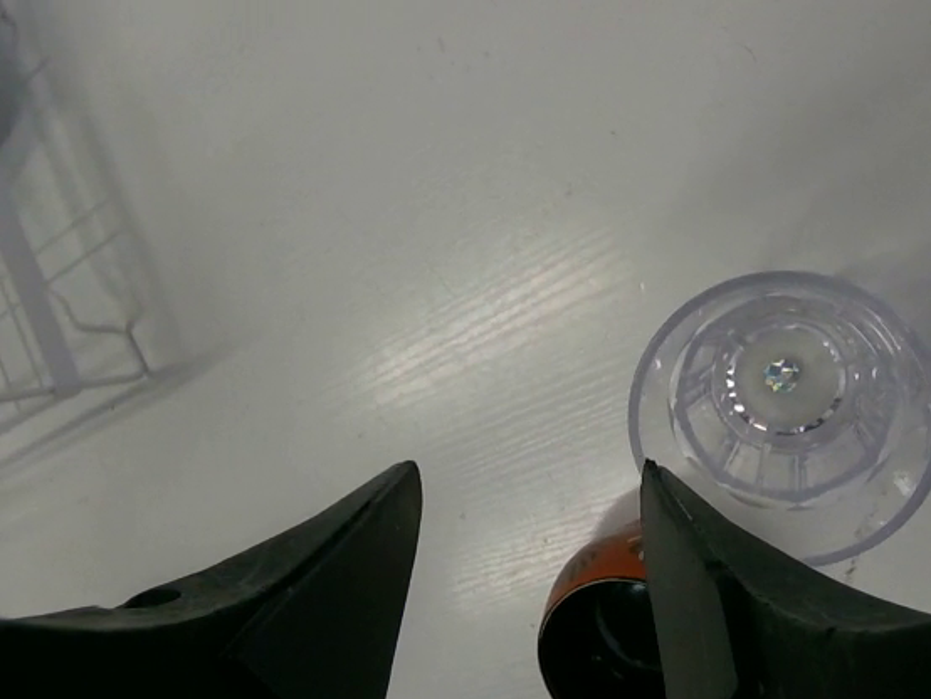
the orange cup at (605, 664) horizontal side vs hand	Right.
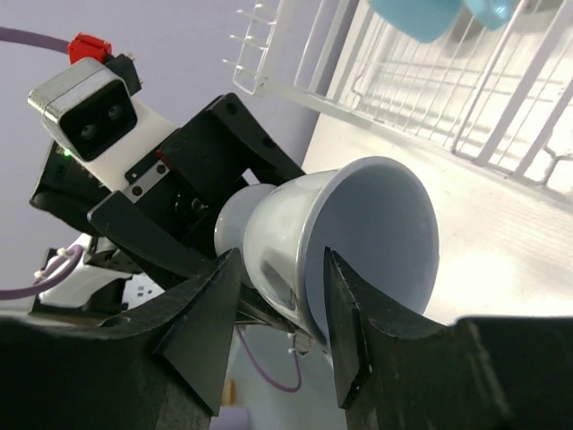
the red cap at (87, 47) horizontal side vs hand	Left.
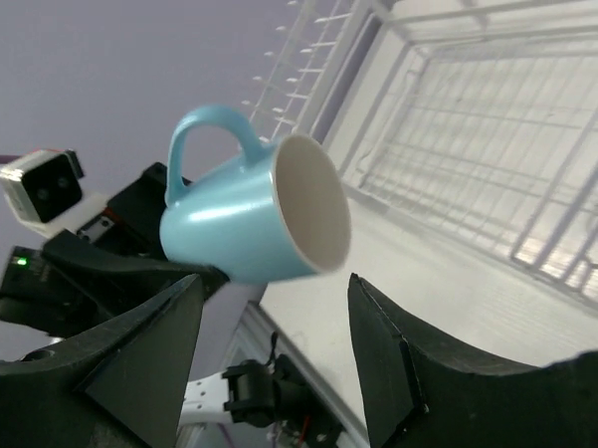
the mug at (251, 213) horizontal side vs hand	Left.
